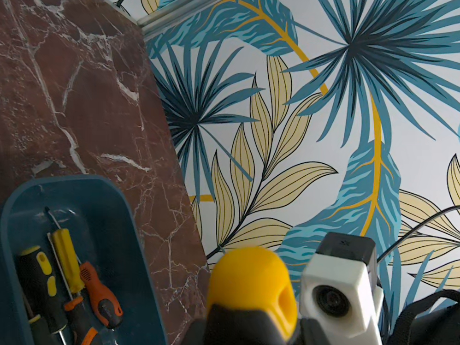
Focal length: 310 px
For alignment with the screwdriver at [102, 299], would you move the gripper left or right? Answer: left
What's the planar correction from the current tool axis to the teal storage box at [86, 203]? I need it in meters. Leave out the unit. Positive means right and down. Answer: -0.209, 0.138
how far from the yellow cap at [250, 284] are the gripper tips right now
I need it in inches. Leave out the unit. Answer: 1.2
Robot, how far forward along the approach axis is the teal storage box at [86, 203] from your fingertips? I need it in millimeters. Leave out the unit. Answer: 259
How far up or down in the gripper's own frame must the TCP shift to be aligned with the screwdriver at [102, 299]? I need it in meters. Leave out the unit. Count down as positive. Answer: 0.221
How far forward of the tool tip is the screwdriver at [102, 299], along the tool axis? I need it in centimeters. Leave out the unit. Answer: 19.3
